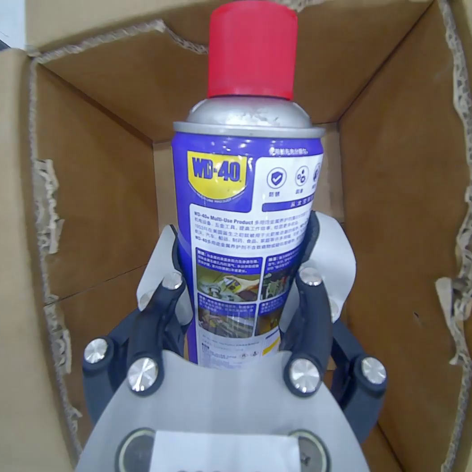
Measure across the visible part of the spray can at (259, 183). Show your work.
Actual span ~ 5.5 cm
Opposite edges: (175, 182), (316, 185)
Apparent span = sqrt((316 - 175)**2 + (185 - 182)**2) = 141 px
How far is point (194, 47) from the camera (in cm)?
11.9
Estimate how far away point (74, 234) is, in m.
0.142
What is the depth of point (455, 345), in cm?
9.7
